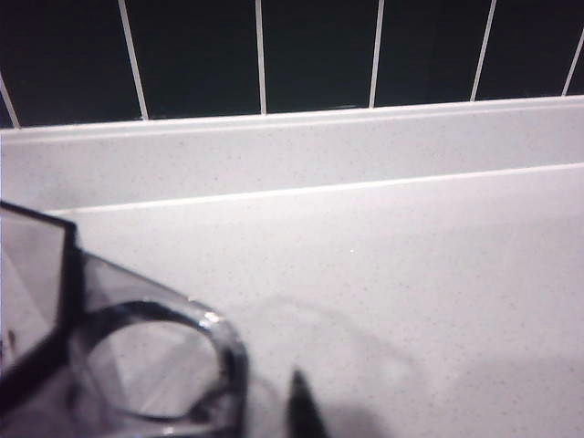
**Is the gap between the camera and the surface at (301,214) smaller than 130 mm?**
nope

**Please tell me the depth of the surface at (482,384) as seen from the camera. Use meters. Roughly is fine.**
0.17

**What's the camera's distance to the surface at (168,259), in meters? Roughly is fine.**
0.24

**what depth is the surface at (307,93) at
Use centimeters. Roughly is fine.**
28

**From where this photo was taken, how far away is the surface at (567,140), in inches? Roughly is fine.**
13

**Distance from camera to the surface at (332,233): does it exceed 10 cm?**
yep

